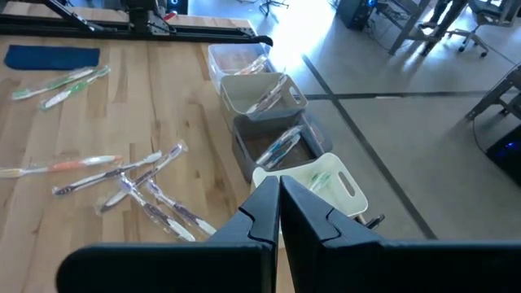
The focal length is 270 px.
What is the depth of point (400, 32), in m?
3.167
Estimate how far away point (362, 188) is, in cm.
171.8
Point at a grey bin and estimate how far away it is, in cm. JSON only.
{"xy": [256, 133], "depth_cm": 63.5}
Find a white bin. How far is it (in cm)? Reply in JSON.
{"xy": [348, 200], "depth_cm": 52.6}
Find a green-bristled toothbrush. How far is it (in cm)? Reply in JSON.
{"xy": [45, 105], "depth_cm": 56.5}
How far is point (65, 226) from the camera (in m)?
0.423
